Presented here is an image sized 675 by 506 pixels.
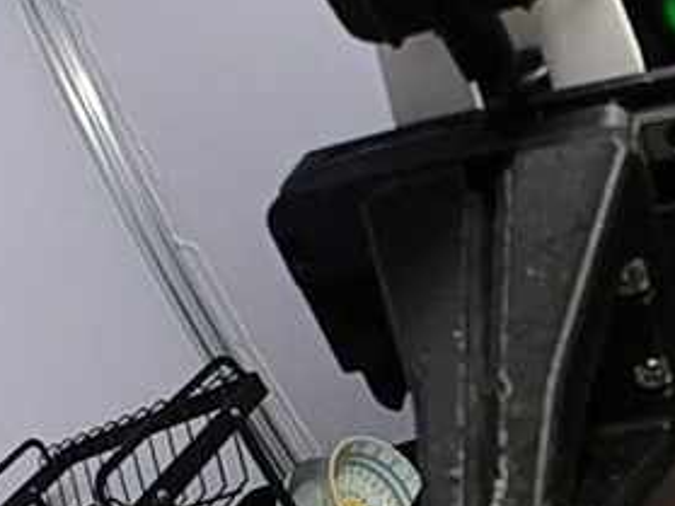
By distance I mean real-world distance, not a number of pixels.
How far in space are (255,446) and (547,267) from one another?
458 millimetres

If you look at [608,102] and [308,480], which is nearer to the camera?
[608,102]

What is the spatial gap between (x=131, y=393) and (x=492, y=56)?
82.2 centimetres

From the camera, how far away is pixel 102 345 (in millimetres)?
891

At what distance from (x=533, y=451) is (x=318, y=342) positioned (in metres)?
0.871

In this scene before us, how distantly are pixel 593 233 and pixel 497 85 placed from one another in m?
0.045

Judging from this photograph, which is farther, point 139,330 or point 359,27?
point 139,330

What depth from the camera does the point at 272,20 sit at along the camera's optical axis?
2.738 feet

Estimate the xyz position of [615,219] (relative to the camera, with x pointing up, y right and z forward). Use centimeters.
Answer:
(0.5, 4.1, 11.5)

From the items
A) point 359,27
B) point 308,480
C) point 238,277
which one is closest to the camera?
point 359,27

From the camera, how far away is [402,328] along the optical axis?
119 mm

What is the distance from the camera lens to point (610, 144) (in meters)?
0.120

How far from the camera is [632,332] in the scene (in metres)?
0.129

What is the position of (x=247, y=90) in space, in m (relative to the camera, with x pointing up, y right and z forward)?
(0.175, -0.101, 0.879)

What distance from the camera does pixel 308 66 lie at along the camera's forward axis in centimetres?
83.3

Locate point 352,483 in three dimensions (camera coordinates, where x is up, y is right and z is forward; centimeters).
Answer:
(-21.6, 1.0, 75.3)

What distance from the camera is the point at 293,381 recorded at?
1005 millimetres

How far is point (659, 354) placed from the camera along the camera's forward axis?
0.428 feet

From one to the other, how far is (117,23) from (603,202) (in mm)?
906

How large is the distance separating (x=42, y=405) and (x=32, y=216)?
0.680 feet

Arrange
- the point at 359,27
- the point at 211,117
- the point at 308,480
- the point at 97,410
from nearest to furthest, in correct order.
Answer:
the point at 359,27 → the point at 308,480 → the point at 97,410 → the point at 211,117

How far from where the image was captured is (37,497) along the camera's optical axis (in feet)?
2.229
